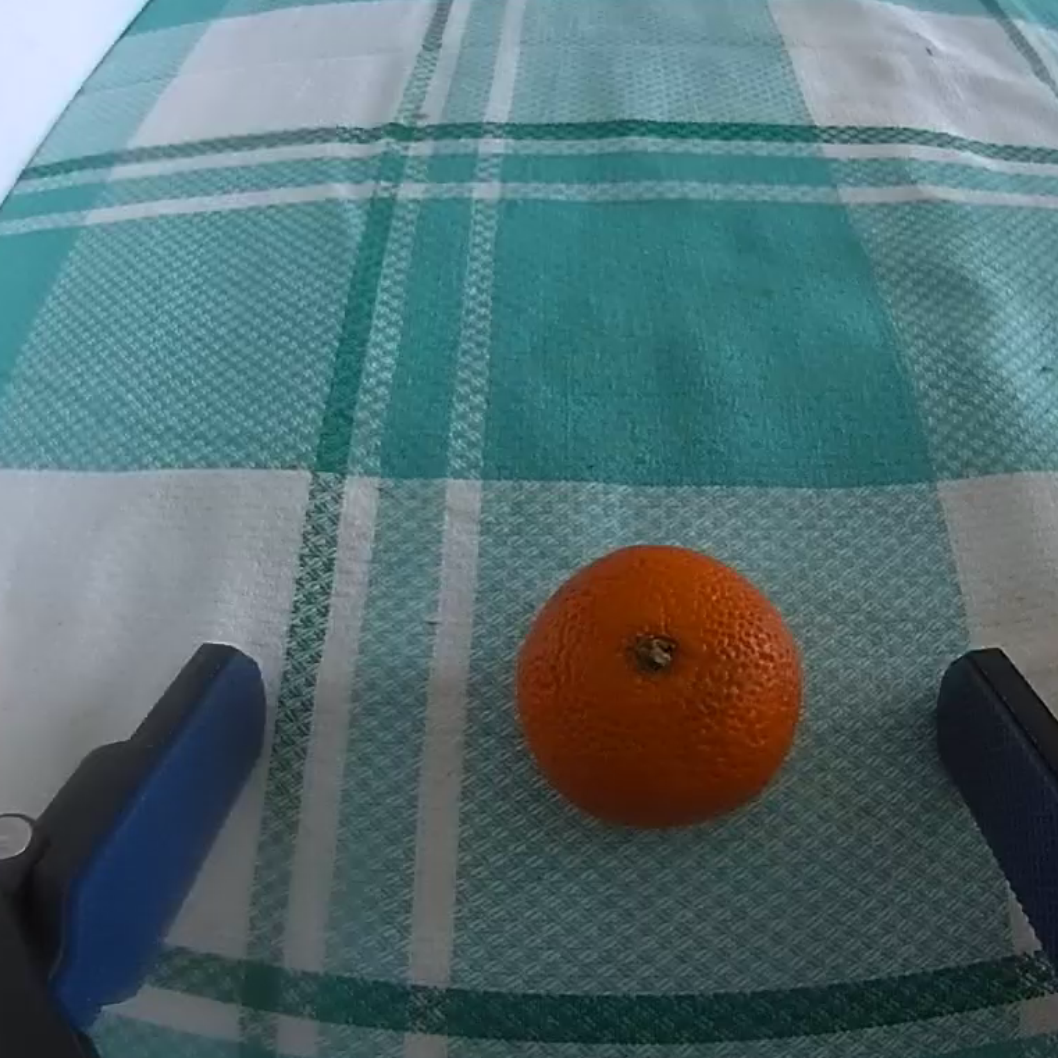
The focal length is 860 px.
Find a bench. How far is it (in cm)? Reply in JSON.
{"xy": [674, 224], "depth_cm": 17.0}
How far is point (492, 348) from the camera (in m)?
0.150
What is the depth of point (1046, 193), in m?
0.178
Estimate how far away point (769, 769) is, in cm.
9.2
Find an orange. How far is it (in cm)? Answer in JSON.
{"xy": [661, 704], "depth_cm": 8.9}
